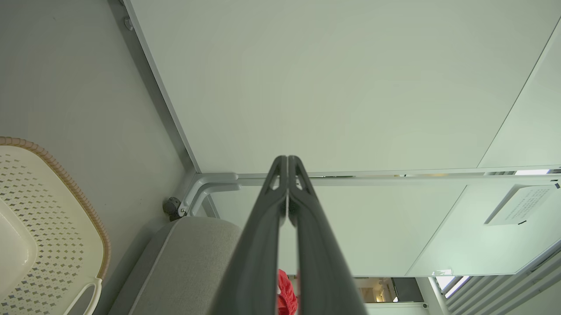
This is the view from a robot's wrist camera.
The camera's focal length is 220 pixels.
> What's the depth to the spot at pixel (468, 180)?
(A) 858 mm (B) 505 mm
(A)
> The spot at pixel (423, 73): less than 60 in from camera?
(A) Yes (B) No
(A)
